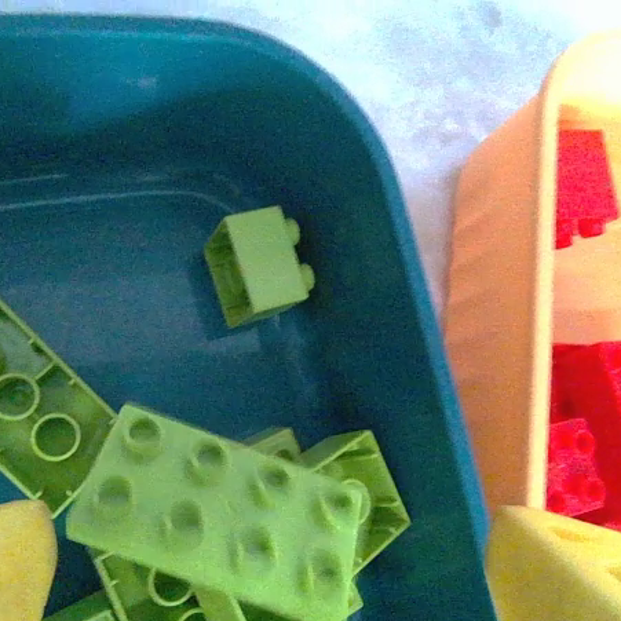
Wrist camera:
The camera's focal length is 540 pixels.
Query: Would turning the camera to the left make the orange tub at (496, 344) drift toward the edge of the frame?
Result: yes
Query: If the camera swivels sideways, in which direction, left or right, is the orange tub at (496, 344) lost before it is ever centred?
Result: left
